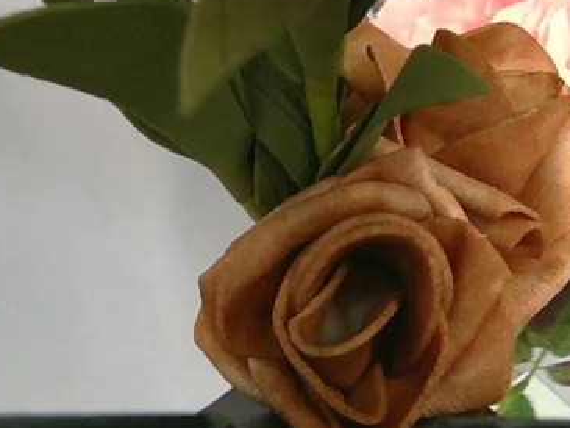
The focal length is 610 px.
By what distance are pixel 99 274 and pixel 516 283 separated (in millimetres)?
306

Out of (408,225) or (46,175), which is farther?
(46,175)

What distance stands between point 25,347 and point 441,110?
0.324 m

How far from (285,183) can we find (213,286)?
2.2cm

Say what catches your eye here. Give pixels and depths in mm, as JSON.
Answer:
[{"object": "rust-orange spray", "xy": [380, 305], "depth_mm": 78}]

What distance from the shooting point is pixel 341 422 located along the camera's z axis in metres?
0.075

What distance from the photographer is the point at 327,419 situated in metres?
0.075

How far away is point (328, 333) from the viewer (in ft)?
0.256

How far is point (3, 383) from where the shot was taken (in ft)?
1.186

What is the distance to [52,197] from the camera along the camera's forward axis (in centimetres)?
31.9

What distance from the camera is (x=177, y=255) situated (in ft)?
1.265

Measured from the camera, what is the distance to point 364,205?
0.080 metres

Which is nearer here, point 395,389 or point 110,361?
point 395,389

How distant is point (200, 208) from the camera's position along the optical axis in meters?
0.377

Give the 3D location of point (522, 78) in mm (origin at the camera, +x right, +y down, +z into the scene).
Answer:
(39, -22, 98)

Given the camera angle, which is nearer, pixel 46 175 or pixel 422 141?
pixel 422 141

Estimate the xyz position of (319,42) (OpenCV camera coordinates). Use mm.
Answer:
(5, -23, 85)
